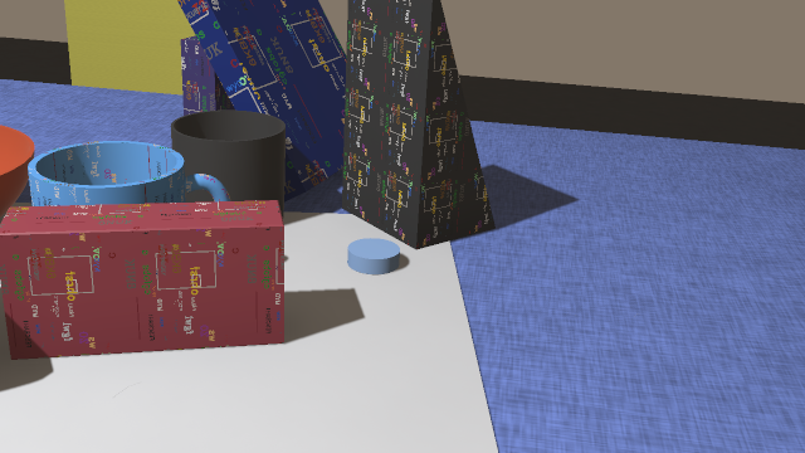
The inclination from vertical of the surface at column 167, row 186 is 0 degrees.
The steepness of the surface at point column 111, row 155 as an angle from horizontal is 90 degrees.
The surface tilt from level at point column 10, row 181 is 77 degrees.
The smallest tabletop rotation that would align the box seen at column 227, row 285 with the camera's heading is 76 degrees.
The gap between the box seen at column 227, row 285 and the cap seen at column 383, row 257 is 0.078 meters.
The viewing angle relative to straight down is 68 degrees.
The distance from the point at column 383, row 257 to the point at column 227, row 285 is 0.141 meters.
